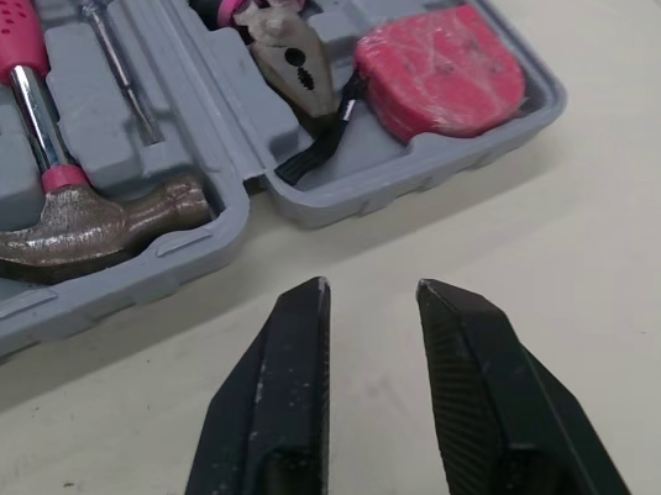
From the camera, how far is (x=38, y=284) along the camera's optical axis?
141 mm

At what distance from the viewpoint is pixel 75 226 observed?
0.435 feet

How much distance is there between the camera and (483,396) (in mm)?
62

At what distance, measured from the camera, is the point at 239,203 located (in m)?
0.141

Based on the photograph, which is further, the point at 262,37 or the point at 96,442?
the point at 262,37

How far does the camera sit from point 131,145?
0.151m

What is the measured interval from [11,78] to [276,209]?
0.095 m

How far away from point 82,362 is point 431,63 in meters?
0.151

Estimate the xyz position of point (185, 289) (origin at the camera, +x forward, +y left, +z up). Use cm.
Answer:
(15.2, 4.5, -1.3)

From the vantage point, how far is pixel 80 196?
0.138 metres

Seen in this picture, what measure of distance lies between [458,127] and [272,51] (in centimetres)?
7.2

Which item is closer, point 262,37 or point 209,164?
point 209,164

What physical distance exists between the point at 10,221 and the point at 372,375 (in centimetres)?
11.6

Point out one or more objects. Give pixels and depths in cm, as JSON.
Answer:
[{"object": "hammer", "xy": [79, 235], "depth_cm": 13.2}, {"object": "tape measure", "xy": [444, 68], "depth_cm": 17.4}]

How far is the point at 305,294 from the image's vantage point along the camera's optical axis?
0.086 metres

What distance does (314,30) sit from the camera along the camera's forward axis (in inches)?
7.11

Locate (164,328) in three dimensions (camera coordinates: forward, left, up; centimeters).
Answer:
(14.6, 5.0, -2.5)
